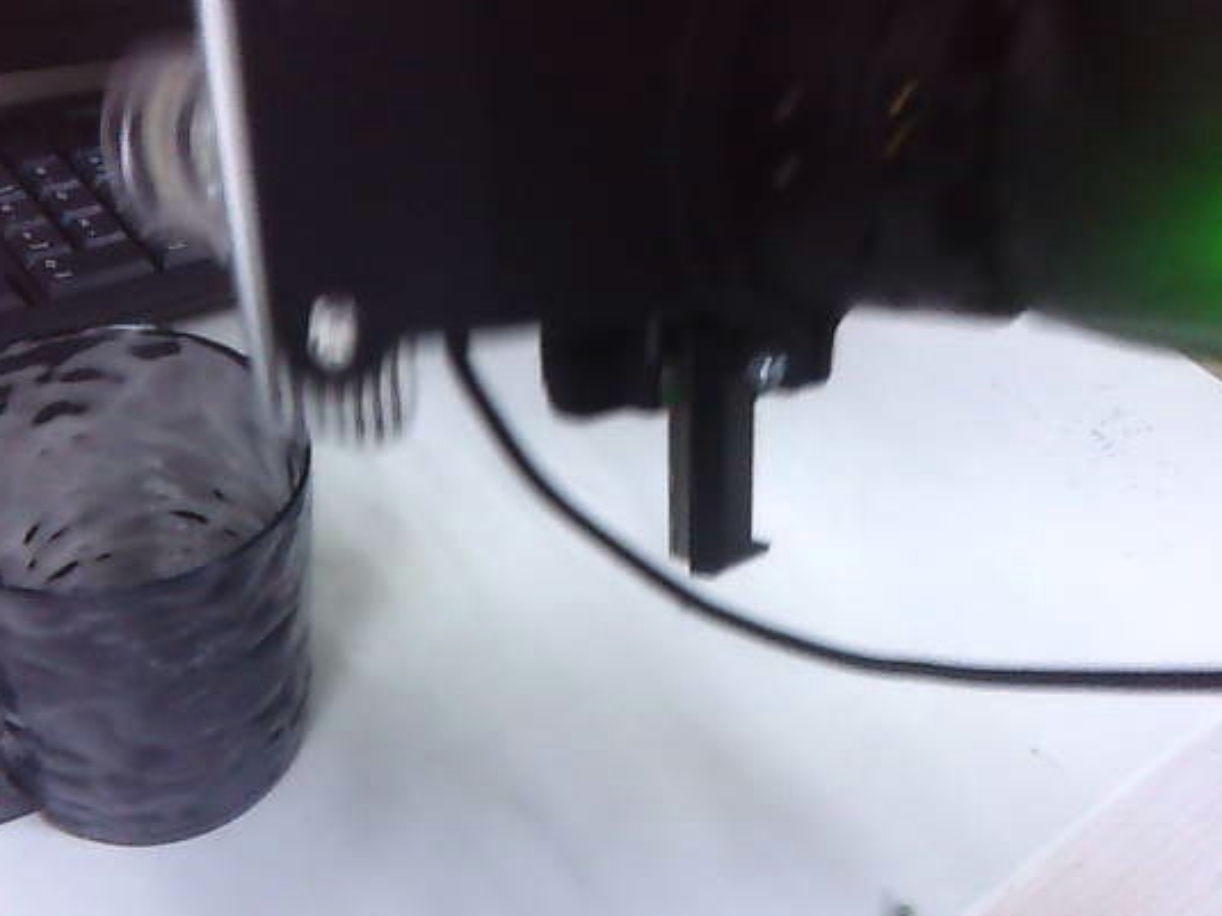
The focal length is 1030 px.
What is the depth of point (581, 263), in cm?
15.2
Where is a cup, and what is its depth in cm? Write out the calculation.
Position in the image: (97, 489)
Edges: (75, 334), (75, 832)
Size in pixels = 832 − 334 = 498 px
Physical size ≈ 11.4 cm
Depth = focal length × physical size / size in pixels = 1030 × 11.4 / 498 = 23.6 cm
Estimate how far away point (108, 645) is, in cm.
19.0
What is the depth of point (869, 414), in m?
0.416
